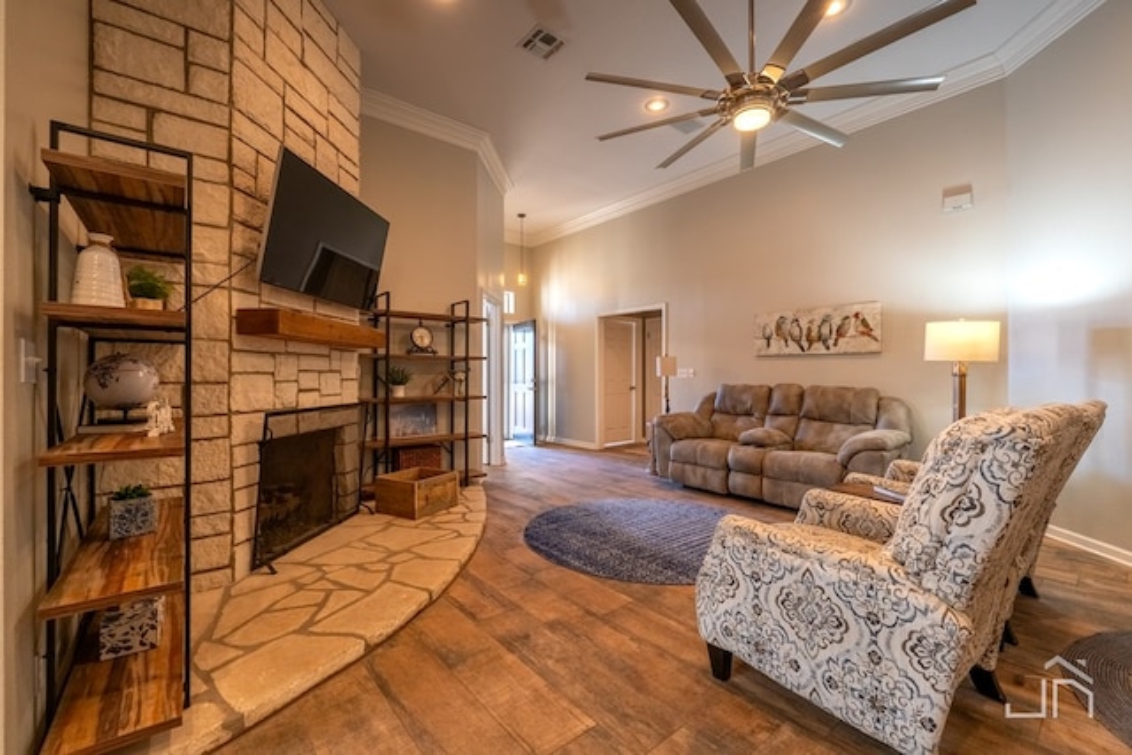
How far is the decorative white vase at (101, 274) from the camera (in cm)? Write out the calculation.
Edge pixels: (98, 233), (98, 306)
Real size ≈ 22.7 cm
Size in pixels = 306 − 233 = 73 px
Focal length ≈ 470 px
Depth = focal length × real size / size in pixels = 470 × 22.7 / 73 = 146.2 cm
